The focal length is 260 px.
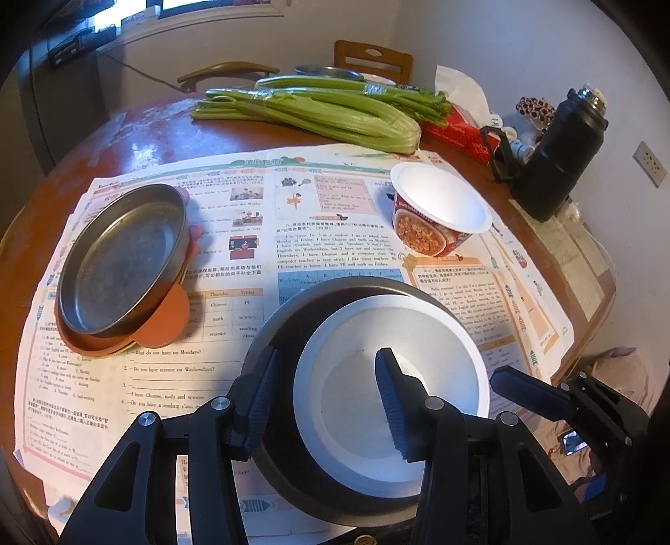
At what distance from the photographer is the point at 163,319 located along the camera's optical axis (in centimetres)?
13.7

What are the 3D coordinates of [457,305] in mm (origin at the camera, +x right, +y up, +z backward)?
(116, -17, -217)

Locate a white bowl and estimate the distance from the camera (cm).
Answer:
(342, 391), 13.6 cm

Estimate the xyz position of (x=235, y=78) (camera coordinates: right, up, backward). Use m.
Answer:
(-0.470, 1.029, -0.901)

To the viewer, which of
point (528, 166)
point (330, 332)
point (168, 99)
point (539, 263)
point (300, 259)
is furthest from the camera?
point (168, 99)

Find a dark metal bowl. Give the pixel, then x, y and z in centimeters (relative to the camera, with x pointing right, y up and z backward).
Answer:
(285, 331), at (-2.4, -2.3, -13.2)

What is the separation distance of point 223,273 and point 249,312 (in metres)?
0.043

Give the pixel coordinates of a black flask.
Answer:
[561, 155]

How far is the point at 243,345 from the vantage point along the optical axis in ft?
0.551

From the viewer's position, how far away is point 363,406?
0.135m

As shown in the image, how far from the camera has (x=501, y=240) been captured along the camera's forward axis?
0.288 m

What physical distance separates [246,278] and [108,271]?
12.7 cm

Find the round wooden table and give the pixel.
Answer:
(84, 164)

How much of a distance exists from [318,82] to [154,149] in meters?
0.323

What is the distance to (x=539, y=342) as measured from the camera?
0.212 metres

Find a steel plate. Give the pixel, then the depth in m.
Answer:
(122, 260), 0.163 m

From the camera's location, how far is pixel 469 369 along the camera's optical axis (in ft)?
0.410

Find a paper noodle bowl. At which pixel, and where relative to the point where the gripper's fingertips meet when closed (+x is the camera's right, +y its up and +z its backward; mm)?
(440, 210), offset (128, 124, -142)

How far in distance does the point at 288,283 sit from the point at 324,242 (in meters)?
0.053

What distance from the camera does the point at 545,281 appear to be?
270 mm

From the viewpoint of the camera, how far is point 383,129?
32.0cm

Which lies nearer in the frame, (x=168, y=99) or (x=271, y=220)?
(x=271, y=220)

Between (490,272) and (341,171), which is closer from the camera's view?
(490,272)
